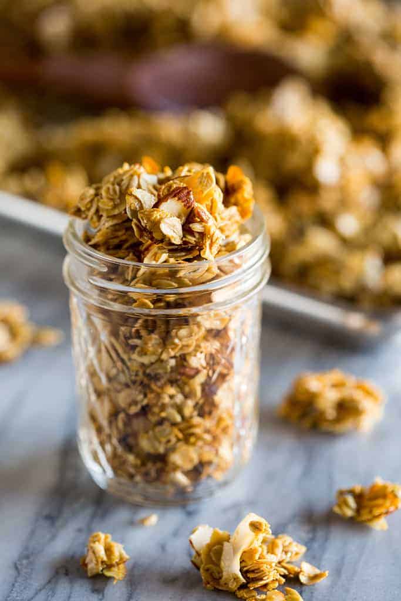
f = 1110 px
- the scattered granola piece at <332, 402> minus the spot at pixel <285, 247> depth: -2.6 inches
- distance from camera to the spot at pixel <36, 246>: 20.1 inches
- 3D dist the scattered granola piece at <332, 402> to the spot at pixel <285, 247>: 3.5 inches
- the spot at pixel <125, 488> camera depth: 14.5 inches
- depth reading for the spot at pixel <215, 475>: 14.5 inches
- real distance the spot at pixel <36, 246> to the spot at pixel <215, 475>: 7.3 inches
